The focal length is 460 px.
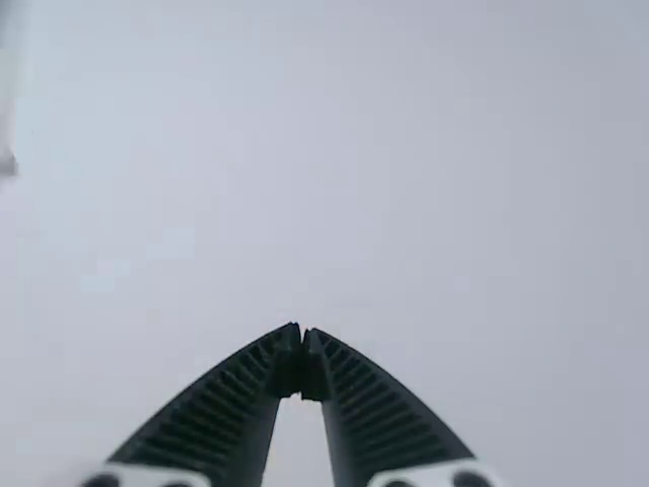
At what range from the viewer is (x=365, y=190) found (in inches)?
18.75

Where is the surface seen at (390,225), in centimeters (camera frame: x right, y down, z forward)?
(5.8, -1.9, 47.1)

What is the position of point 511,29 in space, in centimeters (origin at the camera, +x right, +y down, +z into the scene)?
(19.9, -24.0, 51.6)

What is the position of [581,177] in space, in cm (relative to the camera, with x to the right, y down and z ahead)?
(26.3, -7.1, 48.8)

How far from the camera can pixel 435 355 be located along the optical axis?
0.449m

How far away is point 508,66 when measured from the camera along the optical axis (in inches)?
19.97

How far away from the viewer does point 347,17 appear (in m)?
0.513

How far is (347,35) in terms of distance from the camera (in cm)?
50.9

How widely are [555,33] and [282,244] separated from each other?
38.7cm

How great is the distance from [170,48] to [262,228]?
0.227 meters

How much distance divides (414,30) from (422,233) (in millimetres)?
231

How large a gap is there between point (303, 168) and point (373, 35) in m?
0.174

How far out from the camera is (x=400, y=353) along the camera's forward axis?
44.8cm

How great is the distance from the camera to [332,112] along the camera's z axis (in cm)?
49.2

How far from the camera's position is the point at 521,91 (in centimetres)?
50.3

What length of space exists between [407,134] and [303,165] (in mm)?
116

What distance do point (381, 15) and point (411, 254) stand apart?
0.889 ft

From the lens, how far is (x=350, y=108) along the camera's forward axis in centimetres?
49.3
